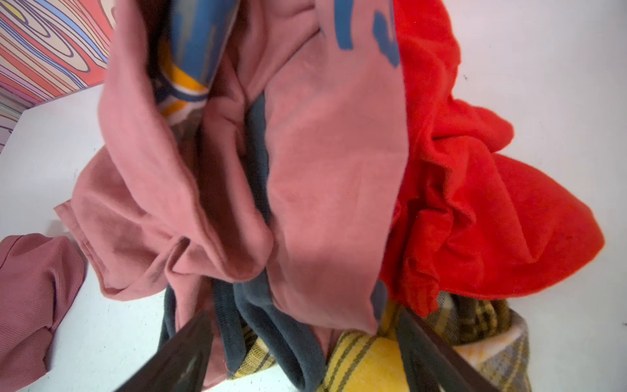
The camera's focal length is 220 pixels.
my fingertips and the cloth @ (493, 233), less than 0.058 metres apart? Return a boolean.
False
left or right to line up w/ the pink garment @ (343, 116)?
From what I can see, right.
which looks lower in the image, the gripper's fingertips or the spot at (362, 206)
The gripper's fingertips are lower in the image.
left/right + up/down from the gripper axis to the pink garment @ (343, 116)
Move 0.02 metres to the right and 0.08 metres up.
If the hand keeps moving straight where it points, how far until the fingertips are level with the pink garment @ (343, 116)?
Estimated 0.02 metres.
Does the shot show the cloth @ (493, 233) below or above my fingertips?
In the shot, the cloth @ (493, 233) is above the fingertips.
